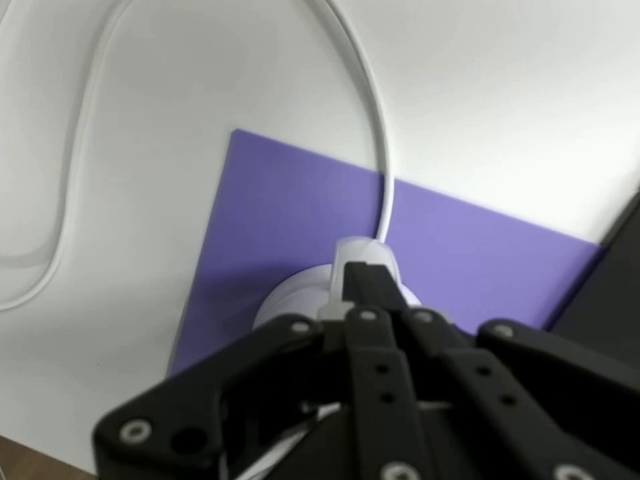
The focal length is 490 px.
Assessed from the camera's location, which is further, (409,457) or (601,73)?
(601,73)

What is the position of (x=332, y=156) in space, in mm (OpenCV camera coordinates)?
(8, -56, 329)

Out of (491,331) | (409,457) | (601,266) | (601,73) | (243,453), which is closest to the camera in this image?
(409,457)

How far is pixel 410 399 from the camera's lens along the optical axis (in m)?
0.090

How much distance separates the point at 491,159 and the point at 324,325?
0.232 m

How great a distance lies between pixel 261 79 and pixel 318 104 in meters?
0.041

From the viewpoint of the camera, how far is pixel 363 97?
0.316m

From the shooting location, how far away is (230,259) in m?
0.354

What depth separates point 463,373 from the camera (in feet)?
0.325

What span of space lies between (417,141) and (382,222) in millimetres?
57

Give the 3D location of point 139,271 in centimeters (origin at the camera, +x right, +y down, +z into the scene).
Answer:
(-13.8, 2.4, 36.2)

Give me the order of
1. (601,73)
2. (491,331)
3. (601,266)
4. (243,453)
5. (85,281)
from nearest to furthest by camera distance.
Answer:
1. (243,453)
2. (491,331)
3. (601,73)
4. (601,266)
5. (85,281)

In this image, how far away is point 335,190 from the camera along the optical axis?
334 millimetres

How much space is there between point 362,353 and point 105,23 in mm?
305

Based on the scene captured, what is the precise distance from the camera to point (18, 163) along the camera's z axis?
1.126 feet

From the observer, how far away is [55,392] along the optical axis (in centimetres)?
40.1

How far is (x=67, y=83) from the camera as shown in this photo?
0.325 m

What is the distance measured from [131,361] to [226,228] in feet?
0.467

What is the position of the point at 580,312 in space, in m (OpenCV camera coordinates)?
(0.174, 0.049, 0.345)

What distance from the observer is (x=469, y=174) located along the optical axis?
0.327m

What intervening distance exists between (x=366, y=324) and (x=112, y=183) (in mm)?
279

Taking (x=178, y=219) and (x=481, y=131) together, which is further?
(x=178, y=219)

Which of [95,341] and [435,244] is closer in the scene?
[435,244]
